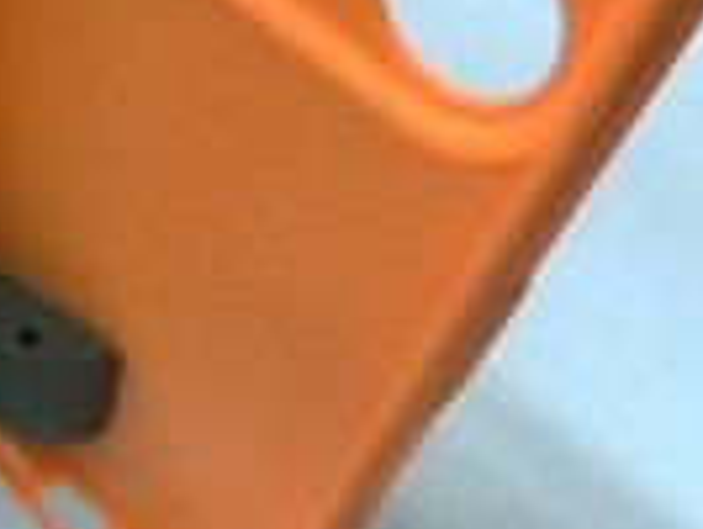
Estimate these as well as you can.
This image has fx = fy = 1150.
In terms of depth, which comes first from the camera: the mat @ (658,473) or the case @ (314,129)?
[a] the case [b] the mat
a
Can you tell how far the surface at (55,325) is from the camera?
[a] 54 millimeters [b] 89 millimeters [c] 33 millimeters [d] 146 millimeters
d
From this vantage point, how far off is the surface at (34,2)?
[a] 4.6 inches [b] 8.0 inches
a
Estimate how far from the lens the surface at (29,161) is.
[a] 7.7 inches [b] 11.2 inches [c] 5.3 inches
c
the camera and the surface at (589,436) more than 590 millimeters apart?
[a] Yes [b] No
b
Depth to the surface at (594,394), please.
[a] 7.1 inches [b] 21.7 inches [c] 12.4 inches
c
